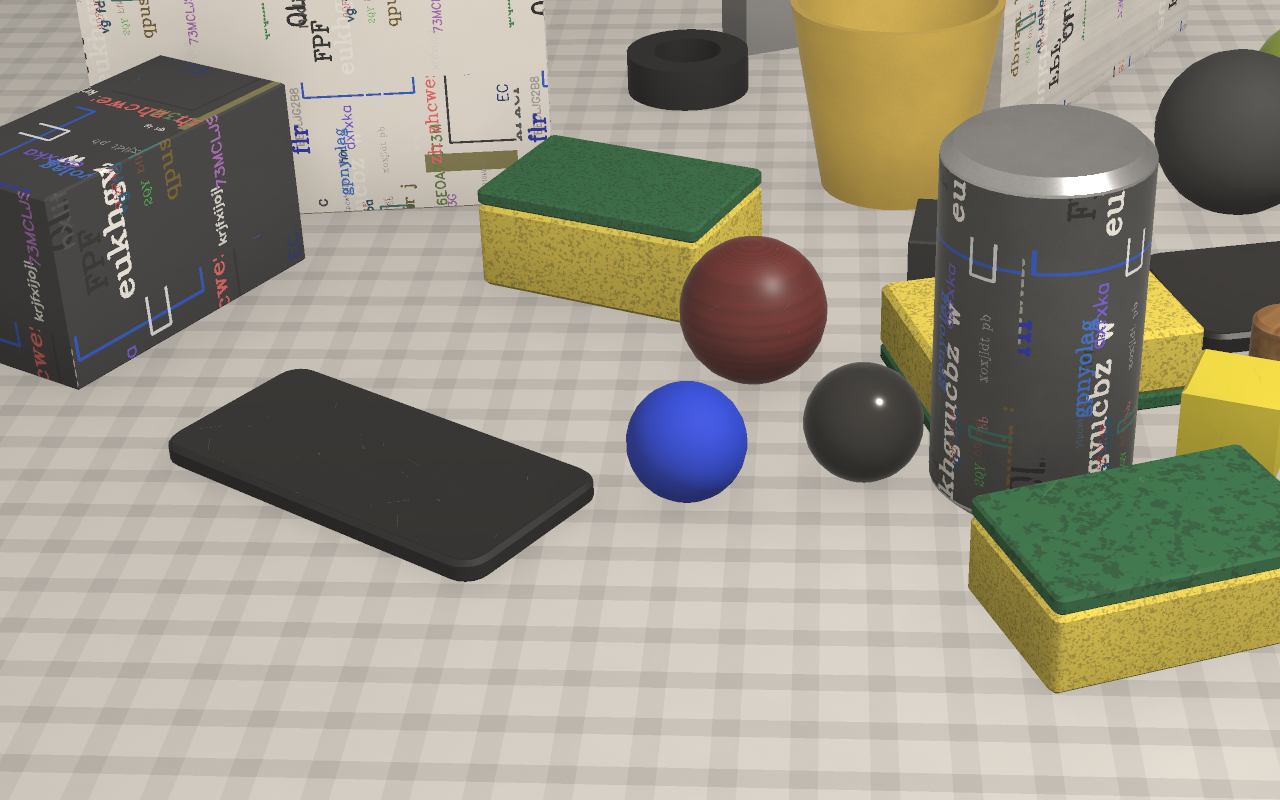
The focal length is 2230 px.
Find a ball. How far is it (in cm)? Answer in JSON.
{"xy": [1223, 132], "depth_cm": 87.5}
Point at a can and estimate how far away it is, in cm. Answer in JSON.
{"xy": [1038, 297], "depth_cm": 67.0}
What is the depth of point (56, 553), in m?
0.72
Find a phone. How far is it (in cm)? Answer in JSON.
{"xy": [384, 473], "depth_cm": 74.2}
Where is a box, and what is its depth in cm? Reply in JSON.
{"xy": [140, 213], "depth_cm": 82.1}
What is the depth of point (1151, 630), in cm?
63.6
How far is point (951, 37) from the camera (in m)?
0.88
